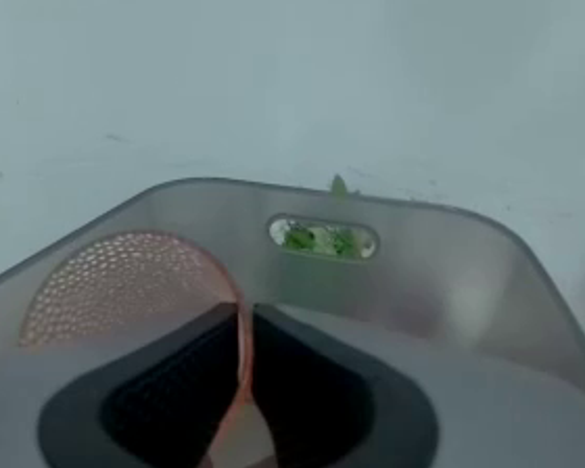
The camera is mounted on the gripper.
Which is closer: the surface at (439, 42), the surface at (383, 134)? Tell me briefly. The surface at (439, 42) is nearer.
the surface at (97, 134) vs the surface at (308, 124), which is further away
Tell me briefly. The surface at (308, 124) is the more distant one.
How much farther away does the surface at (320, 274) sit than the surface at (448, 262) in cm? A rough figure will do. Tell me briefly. It's 4 centimetres farther away.
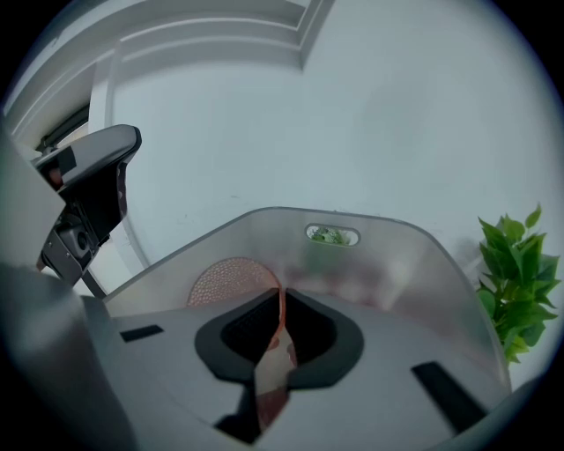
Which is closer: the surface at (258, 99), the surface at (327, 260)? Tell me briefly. The surface at (327, 260) is nearer.
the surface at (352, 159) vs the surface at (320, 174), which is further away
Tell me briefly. The surface at (320, 174) is the more distant one.
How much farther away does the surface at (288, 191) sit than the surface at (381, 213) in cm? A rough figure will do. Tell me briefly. It's 31 centimetres farther away.
